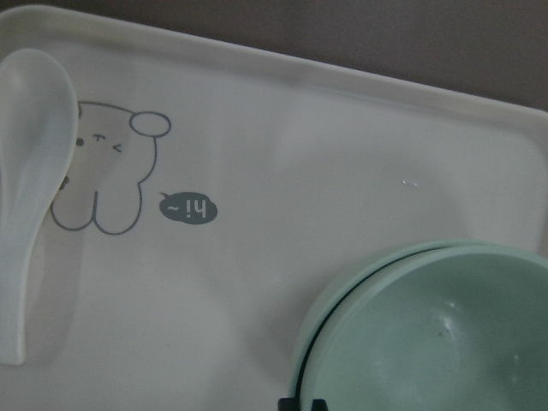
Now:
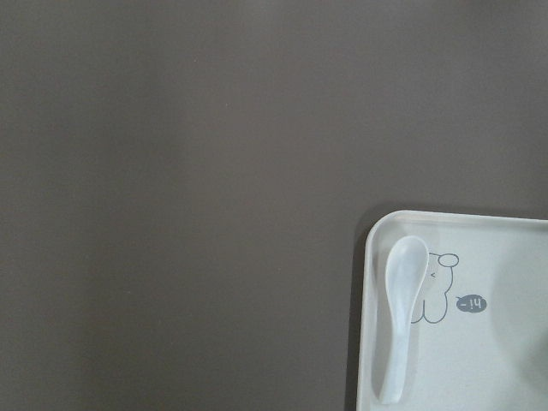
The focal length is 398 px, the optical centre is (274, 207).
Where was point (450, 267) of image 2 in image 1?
[153, 138]
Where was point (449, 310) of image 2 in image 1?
[144, 215]
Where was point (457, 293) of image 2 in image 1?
[163, 186]
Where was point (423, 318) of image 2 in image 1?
[92, 224]
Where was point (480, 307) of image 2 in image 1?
[205, 216]
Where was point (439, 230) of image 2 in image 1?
[136, 65]
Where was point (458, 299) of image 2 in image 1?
[164, 197]
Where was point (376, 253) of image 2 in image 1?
out of view
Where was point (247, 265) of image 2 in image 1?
out of view
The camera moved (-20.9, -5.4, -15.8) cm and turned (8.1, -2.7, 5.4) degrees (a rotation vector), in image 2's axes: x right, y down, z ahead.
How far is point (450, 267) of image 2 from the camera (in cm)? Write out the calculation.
Same point in image 1: (153, 138)
Lens distortion: small
With the camera's turn undone = (153, 138) rotated by (-8.1, 2.7, -5.4) degrees = (171, 206)
Disparity in x = 171 − 450 = -279 px
Pixels from centre = 171 − 274 = -103 px
Depth = (focal length × move right − pixels from centre × move ahead) / disparity = (398 × (-20.9) − (-103) × (-15.8)) / (-279) = (-8318.2 − 1627.4) / (-279) = -9945.6 / (-279) = 35.6 cm
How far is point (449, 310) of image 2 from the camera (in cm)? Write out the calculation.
Same point in image 1: (144, 215)
Lens distortion: small
With the camera's turn undone = (144, 215) rotated by (-8.1, 2.7, -5.4) degrees = (167, 283)
Disparity in x = 167 − 449 = -282 px
Pixels from centre = 167 − 274 = -107 px
Depth = (focal length × move right − pixels from centre × move ahead) / disparity = (398 × (-20.9) − (-107) × (-15.8)) / (-282) = (-8318.2 − 1690.6) / (-282) = -10008.8 / (-282) = 35.5 cm
